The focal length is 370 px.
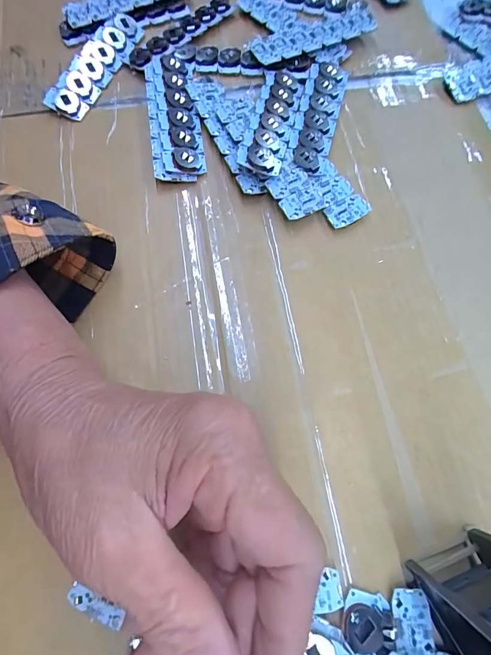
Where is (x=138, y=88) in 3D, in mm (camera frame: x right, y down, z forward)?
(-83, -185, 291)

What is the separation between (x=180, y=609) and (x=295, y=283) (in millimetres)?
178

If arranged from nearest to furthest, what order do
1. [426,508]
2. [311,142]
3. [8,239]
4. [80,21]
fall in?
[8,239] < [426,508] < [311,142] < [80,21]

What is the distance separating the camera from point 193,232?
0.823ft

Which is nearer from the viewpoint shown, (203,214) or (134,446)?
(134,446)

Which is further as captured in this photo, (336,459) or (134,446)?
(336,459)

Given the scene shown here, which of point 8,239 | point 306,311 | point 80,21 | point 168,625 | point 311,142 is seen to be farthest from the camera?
point 80,21

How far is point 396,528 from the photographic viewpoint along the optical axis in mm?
192

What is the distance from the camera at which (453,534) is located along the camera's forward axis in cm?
19.0

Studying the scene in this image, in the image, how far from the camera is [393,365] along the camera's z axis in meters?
0.22

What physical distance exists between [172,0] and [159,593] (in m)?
0.41

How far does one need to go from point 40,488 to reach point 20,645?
0.11m

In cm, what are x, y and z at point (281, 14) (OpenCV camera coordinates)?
(3.0, -26.6, 31.9)

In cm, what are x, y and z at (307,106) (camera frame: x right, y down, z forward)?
(4.6, -16.4, 27.8)

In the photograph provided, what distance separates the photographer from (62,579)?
17.8 centimetres

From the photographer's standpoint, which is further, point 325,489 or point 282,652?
point 325,489

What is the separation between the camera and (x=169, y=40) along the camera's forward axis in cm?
29.5

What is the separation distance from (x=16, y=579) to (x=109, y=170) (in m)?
0.25

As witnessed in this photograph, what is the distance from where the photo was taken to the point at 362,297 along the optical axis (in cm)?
23.5

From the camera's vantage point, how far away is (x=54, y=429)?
0.12 m

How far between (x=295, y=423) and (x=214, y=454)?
104mm

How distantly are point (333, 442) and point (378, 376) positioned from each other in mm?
46

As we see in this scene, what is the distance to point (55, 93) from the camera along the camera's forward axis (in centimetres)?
27.4
